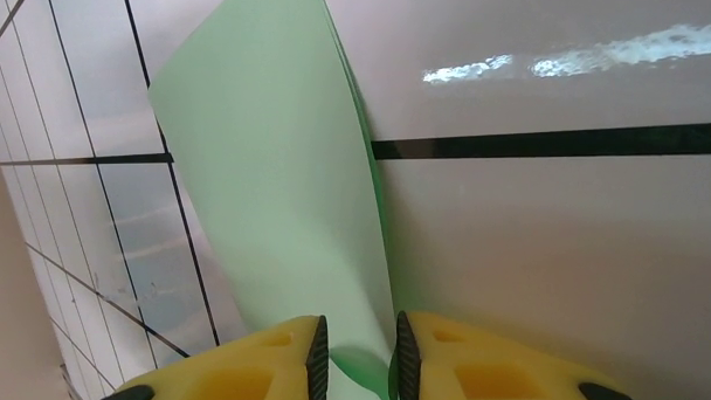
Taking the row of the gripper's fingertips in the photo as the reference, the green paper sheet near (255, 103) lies above it.
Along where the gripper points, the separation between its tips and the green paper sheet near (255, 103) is 5.1 centimetres.
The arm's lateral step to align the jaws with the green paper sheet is 2.8 centimetres left.
